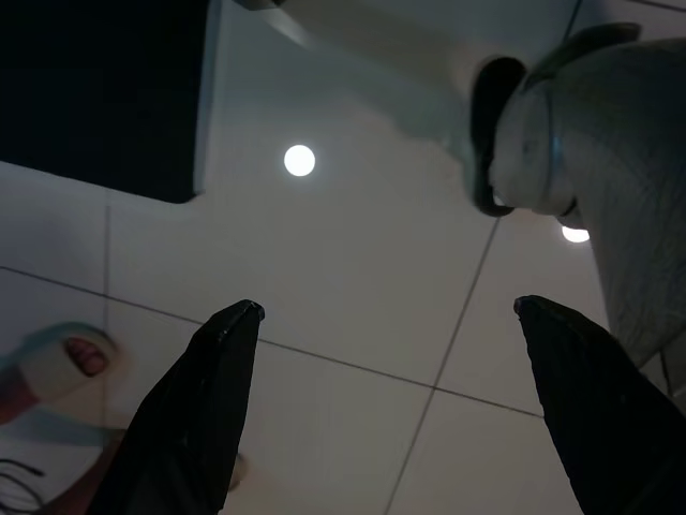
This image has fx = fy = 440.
Pixel (x=459, y=171) lies at roughly 576mm from the camera.
Of the two, pixel (x=553, y=342) and pixel (x=383, y=122), the one nearest the camera is pixel (x=553, y=342).
Pixel (x=373, y=216) and pixel (x=437, y=293) sit about 150mm from each other.
